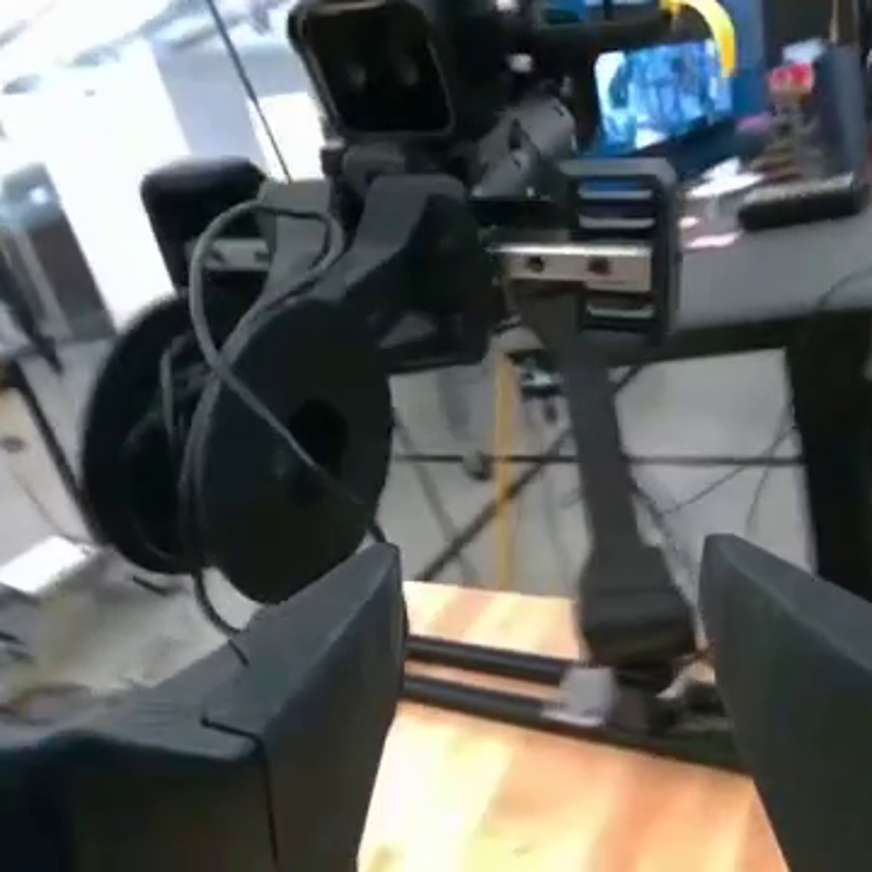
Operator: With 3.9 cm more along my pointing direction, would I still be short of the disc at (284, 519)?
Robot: Yes
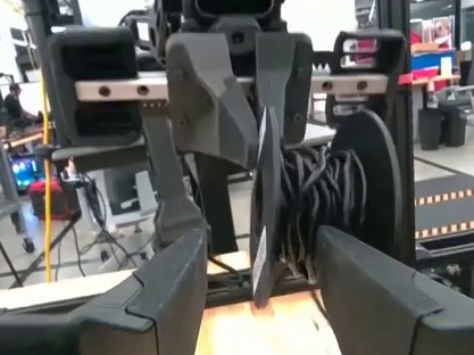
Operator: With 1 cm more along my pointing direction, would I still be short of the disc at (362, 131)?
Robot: Yes
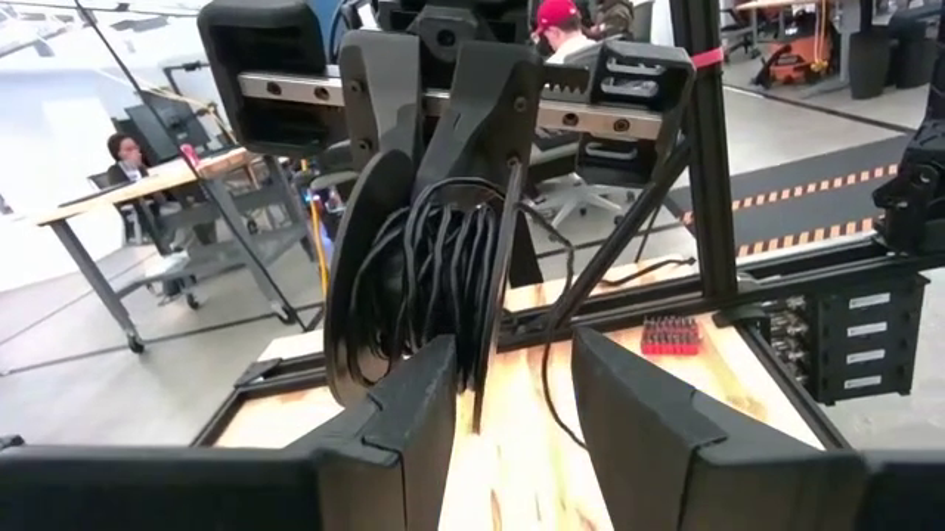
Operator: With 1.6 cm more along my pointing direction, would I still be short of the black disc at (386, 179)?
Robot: Yes
